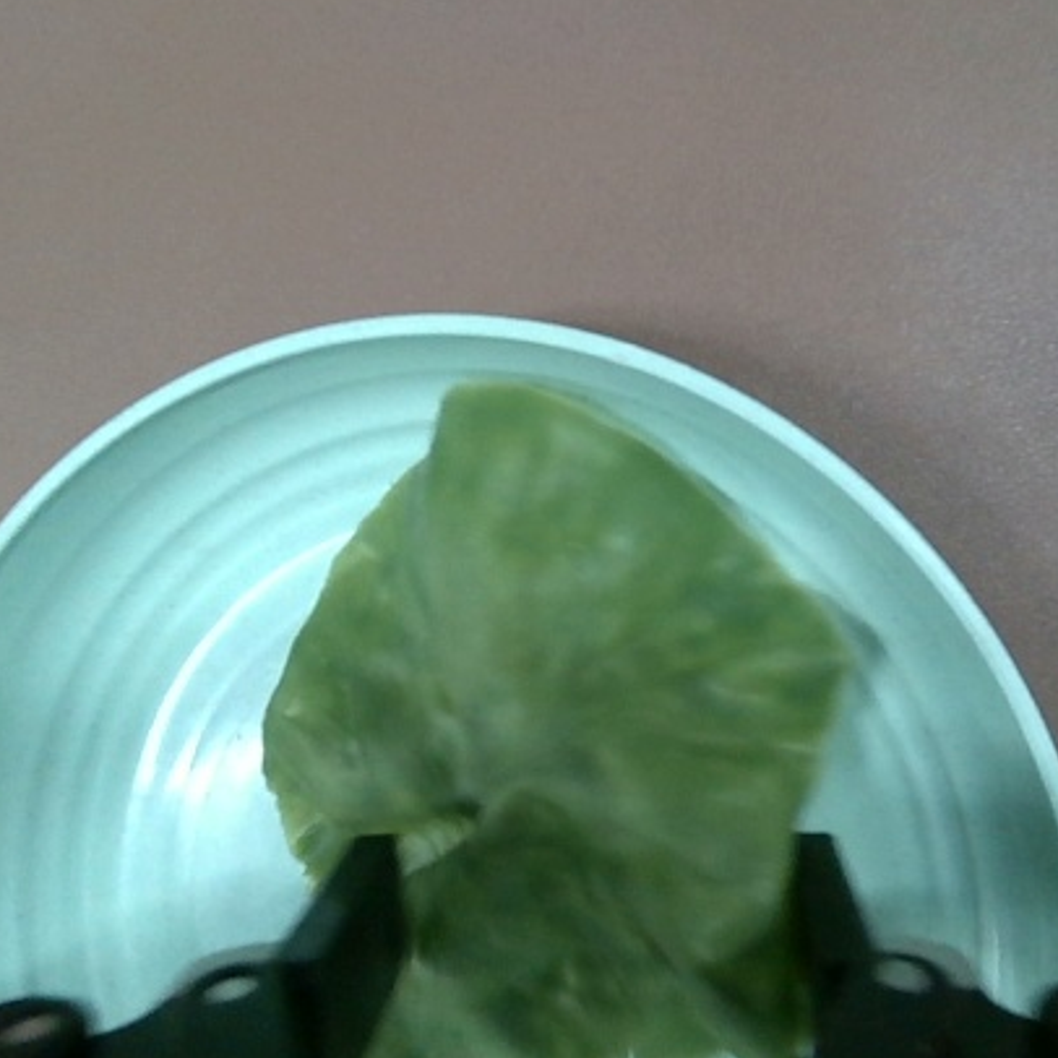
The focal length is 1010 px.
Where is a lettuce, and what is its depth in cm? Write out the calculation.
Location: (561, 738)
Edges: (264, 753), (822, 753)
Size in pixels = 822 - 264 = 558 px
Physical size ≈ 8.9 cm
Distance = focal length × physical size / size in pixels = 1010 × 8.9 / 558 = 16.1 cm
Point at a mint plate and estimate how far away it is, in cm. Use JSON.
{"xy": [53, 684], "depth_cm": 17.5}
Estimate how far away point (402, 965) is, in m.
0.155
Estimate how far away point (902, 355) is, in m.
0.169
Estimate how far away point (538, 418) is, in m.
0.153
